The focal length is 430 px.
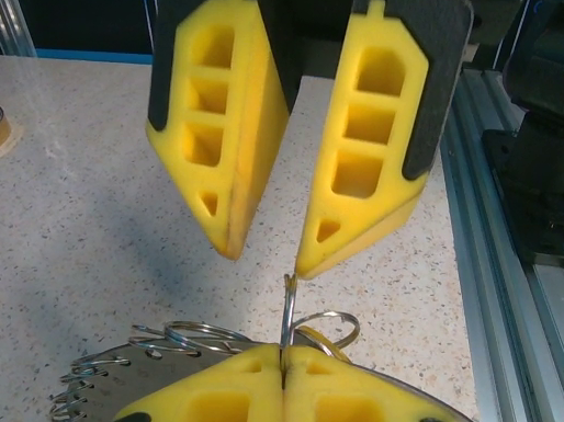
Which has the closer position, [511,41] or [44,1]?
[511,41]

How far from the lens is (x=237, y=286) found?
297 millimetres

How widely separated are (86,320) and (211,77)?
0.751ft

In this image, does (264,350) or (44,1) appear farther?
(44,1)

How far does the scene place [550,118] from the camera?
1.078 ft

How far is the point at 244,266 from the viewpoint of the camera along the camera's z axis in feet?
1.02

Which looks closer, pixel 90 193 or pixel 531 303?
pixel 531 303

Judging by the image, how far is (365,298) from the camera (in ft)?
0.94

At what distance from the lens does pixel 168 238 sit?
1.108ft

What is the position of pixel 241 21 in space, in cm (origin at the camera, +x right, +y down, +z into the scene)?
(-0.9, -4.4, 10.0)

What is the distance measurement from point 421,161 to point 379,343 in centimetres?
19.1

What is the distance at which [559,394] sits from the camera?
23.4 centimetres

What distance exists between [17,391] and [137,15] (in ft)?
2.04

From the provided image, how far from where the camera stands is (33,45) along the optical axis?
2.471 ft

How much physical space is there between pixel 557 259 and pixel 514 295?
5.1cm

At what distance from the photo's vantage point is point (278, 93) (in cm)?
12.8

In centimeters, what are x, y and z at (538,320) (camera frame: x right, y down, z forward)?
(16.5, 7.1, 27.4)
